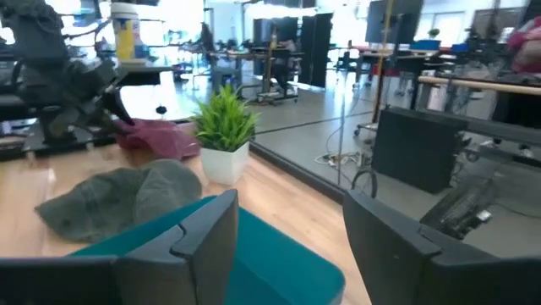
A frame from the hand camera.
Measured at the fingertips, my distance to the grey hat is 14.1 inches.
